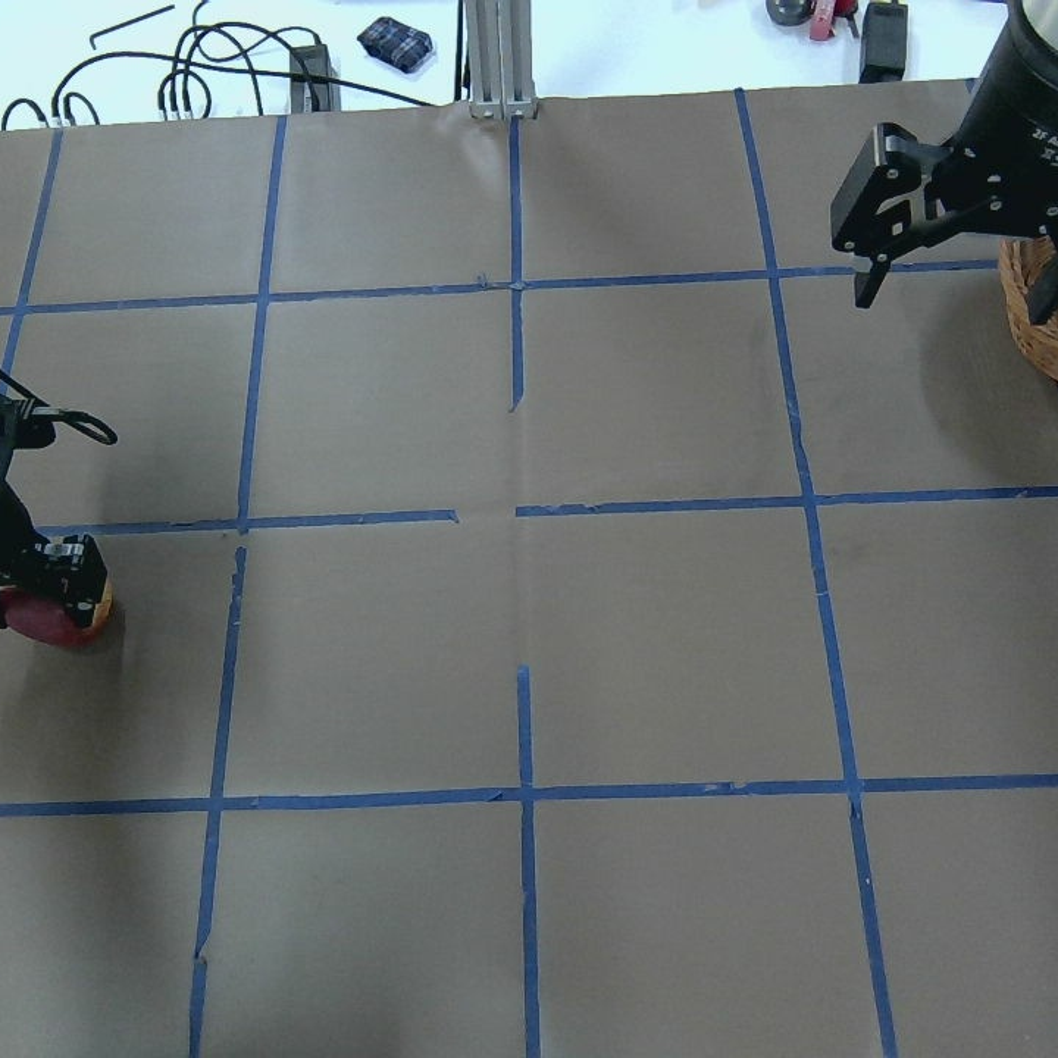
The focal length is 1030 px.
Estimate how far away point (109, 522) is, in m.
0.904
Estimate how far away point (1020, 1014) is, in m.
0.707
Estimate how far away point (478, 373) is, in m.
0.944
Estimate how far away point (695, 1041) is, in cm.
71.1
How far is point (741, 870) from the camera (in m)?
0.754
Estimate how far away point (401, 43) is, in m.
1.207
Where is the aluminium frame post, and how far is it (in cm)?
(501, 59), 99.9 cm
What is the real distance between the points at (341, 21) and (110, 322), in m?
0.528
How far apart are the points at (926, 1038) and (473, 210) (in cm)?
80.8
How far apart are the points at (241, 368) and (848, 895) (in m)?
0.680
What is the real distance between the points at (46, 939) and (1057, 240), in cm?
79.3
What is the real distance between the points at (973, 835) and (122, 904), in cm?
63.3
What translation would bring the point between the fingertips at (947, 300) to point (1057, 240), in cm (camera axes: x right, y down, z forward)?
2.0, -1.2, -7.2
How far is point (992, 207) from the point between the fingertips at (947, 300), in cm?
9.2
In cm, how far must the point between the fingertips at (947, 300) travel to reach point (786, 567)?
33.3
